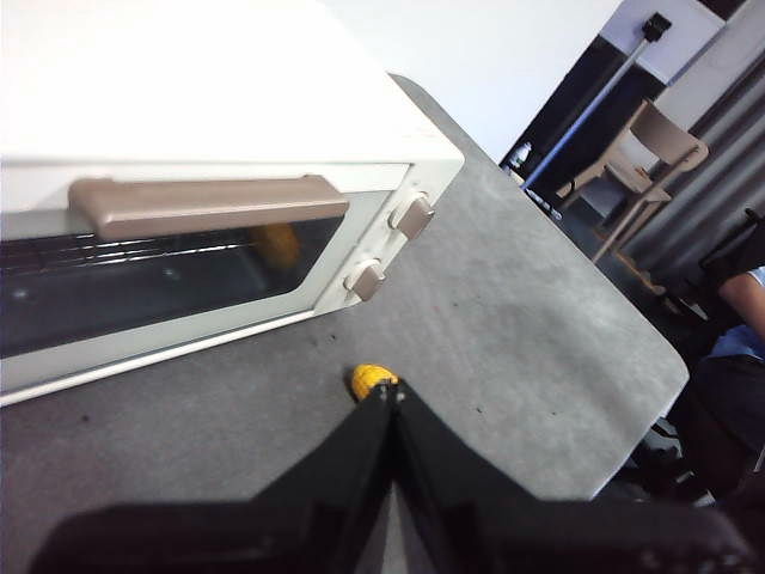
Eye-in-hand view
The horizontal and vertical correction to target the oven located at column 179, row 145 is 0.09 metres left and 0.05 metres up.
Only counting the approach direction, the oven located at column 179, row 145 is forward of the fingertip plane by 0.14 metres.
